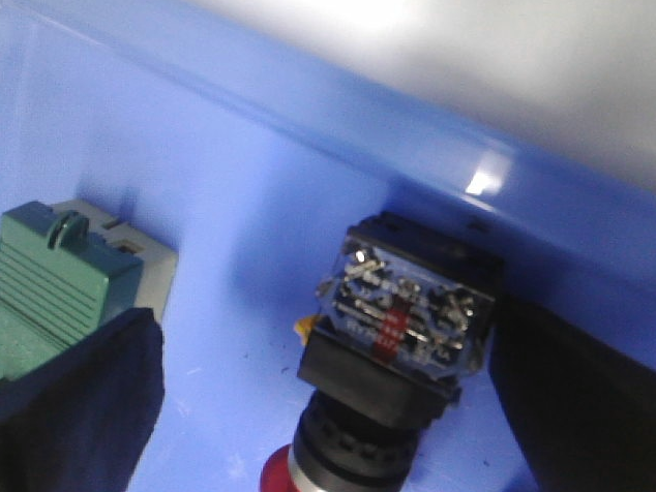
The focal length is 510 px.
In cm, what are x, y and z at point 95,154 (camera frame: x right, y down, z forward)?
(-8.1, -3.2, 17.8)

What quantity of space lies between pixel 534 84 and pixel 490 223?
0.115ft

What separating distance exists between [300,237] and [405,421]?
0.199 feet

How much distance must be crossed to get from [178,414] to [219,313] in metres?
0.046

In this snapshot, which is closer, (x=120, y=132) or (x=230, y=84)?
(x=230, y=84)

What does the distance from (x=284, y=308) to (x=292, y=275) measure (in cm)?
1.2

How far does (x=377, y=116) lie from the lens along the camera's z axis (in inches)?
4.19

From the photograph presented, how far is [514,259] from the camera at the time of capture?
129 millimetres

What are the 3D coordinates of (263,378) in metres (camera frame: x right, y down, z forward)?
(-0.021, 0.043, 0.169)

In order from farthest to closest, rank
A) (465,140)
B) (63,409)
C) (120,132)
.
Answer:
(120,132) > (465,140) > (63,409)

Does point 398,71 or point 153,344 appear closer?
point 153,344

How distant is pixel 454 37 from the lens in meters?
0.126

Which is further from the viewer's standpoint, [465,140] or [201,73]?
[201,73]

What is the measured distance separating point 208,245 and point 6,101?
10.1 centimetres

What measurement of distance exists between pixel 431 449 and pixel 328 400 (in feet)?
0.137

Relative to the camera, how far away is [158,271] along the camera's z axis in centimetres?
16.6

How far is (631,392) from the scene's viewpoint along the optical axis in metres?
0.072

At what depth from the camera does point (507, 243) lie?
12.8cm

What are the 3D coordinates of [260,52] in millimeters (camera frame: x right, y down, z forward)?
(-16, -44, 115)

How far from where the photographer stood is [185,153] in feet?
0.533

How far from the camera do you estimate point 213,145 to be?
6.21 inches

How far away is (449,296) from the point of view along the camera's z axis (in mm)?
108

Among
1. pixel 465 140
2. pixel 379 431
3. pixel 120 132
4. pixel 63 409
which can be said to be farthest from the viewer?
pixel 120 132
